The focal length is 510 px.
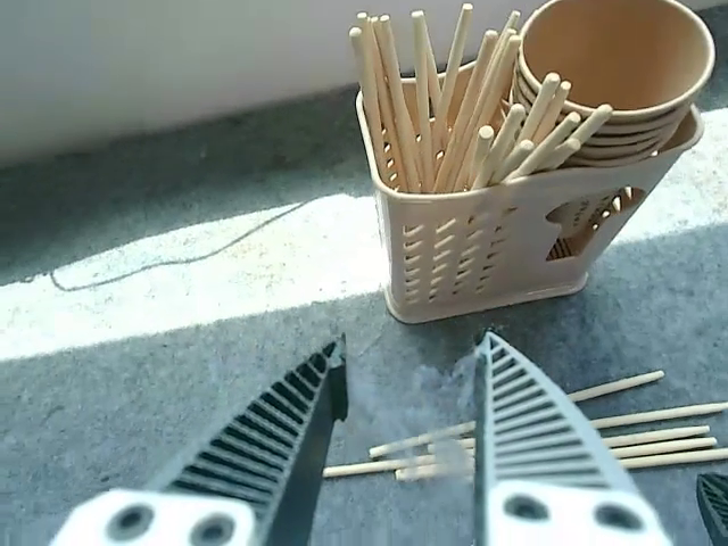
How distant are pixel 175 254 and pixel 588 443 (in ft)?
1.20

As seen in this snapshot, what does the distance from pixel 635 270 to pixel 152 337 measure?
0.35m

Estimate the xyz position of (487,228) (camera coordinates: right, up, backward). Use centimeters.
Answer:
(6.3, 2.2, -26.2)

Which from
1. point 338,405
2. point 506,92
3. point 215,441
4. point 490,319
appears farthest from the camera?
point 490,319

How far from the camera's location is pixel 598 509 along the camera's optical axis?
7.5cm

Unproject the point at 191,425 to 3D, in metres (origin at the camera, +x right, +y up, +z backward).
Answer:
(-0.113, -0.101, -0.339)

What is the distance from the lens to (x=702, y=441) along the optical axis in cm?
30.9

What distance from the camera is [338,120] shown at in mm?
457

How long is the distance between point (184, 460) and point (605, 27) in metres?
0.25

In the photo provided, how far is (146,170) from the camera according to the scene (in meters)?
0.45

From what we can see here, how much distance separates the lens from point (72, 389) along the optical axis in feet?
1.17

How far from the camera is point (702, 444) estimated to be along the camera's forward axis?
1.013 ft

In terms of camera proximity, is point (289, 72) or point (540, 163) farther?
point (289, 72)

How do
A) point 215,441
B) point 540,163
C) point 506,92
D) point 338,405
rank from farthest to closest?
1. point 506,92
2. point 540,163
3. point 338,405
4. point 215,441

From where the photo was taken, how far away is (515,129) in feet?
0.66

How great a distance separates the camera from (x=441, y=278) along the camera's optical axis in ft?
1.00

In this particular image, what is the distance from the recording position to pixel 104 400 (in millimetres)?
352

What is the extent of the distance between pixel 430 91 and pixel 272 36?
20.2 cm

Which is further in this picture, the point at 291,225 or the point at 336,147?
the point at 336,147

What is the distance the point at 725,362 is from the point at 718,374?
0.01m

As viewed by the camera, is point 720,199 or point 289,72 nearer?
point 720,199

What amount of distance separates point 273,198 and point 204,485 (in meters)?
0.35

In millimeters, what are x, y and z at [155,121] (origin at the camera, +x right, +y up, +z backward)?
(-185, 134, -458)
